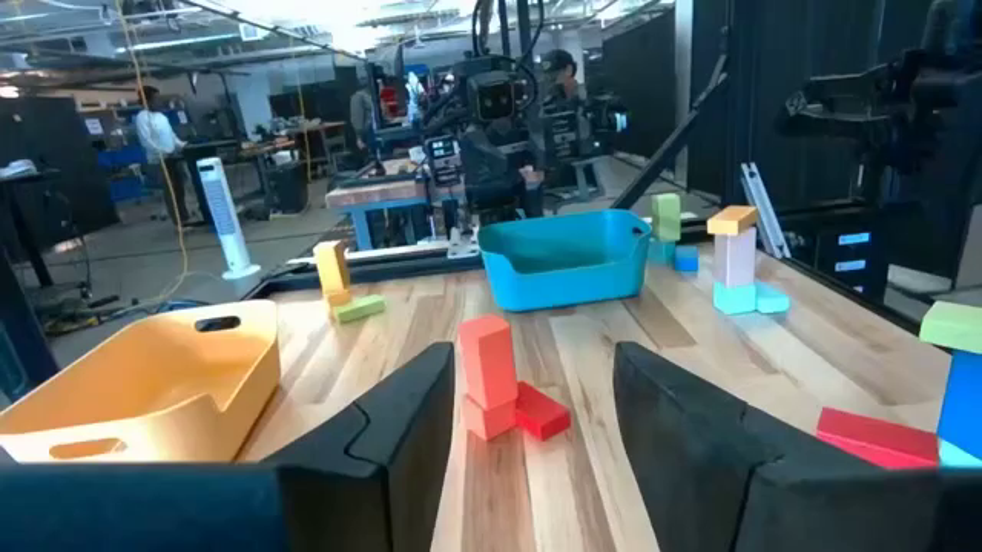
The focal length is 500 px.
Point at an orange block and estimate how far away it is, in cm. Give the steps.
Position in the image: (485, 331)
Opposite edges: (482, 316), (495, 407)
Apparent size = √((495 - 482)² + (407 - 316)²) = 92 px
True size ≈ 6.9 cm
Distance = focal length · true size / apparent size = 500 · 6.9 / 92 = 37.5 cm
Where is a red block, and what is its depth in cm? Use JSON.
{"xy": [898, 446], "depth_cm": 30.1}
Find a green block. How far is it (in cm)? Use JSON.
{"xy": [953, 321], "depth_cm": 25.8}
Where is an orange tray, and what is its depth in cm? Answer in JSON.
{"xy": [164, 381], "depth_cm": 49.1}
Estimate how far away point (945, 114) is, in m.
0.67
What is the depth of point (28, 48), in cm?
400.9
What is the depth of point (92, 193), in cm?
386.9
